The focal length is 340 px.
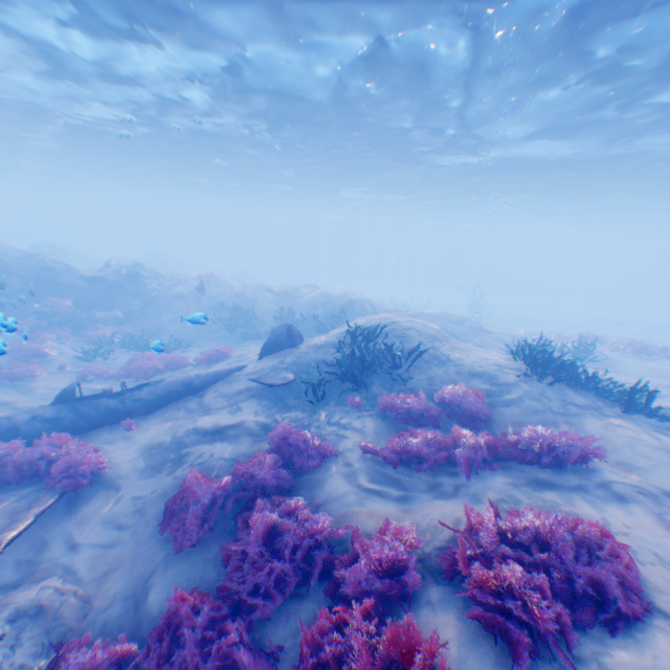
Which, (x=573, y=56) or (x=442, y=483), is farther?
(x=573, y=56)

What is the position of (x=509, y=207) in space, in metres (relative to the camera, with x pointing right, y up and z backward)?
(21.11, 15.40, -40.56)

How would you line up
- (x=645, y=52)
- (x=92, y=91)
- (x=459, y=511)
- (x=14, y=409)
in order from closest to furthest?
1. (x=459, y=511)
2. (x=14, y=409)
3. (x=645, y=52)
4. (x=92, y=91)

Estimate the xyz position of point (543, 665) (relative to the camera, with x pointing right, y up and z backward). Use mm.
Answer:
(2061, -3260, -3307)

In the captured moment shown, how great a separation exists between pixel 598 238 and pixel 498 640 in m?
81.4

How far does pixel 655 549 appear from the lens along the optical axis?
470cm

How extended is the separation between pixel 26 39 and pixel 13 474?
16600 millimetres

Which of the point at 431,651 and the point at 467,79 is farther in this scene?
the point at 467,79

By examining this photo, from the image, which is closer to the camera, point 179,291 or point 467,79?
point 467,79

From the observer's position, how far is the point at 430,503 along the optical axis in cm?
569

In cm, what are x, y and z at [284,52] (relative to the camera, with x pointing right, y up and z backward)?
(-194, 1076, -1278)

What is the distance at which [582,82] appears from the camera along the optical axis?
13.2 m

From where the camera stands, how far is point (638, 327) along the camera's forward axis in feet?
128

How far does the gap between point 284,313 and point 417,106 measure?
12.8 metres

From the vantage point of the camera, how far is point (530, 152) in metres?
21.4

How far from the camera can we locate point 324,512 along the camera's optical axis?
5.45 metres

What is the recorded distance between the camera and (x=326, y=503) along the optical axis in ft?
19.3

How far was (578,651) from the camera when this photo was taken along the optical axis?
3.38 metres

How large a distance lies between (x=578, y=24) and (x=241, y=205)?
53152 millimetres

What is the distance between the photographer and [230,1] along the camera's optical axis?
34.0 ft

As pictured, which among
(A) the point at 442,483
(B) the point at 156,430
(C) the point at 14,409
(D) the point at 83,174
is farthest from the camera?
(D) the point at 83,174

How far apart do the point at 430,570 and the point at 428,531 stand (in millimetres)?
627

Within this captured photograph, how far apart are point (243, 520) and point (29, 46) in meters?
20.1
